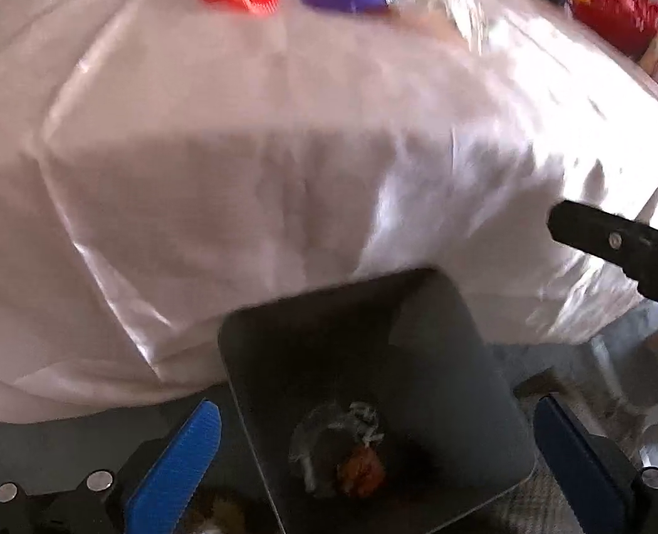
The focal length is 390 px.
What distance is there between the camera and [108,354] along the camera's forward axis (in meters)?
0.24

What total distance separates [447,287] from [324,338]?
128mm

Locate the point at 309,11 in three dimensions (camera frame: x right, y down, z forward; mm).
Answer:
(-19, -179, 229)

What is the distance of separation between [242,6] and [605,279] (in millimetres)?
407

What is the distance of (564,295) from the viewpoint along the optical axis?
33.9 cm

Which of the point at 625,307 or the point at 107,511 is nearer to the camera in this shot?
the point at 107,511

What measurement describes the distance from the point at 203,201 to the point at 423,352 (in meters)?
0.26

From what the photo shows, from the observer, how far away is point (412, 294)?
32.8 cm

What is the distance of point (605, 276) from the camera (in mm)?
320

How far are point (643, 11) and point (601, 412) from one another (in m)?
0.69

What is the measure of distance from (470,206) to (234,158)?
14.3 cm

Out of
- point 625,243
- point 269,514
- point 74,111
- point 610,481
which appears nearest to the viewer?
point 610,481

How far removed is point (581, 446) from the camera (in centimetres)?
7.6

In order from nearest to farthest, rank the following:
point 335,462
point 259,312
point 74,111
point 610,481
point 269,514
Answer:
point 610,481
point 74,111
point 259,312
point 269,514
point 335,462

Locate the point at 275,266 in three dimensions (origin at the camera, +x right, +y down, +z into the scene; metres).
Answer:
(-0.033, -0.001, 0.236)

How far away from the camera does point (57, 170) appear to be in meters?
0.14

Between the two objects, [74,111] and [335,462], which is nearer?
[74,111]

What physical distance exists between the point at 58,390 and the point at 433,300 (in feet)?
1.11

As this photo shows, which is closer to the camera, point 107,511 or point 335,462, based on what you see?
point 107,511

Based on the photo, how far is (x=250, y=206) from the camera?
0.610 ft

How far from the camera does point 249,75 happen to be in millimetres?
167

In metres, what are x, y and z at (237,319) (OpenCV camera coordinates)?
(-0.065, 0.036, 0.264)

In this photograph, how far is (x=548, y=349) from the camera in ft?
1.79
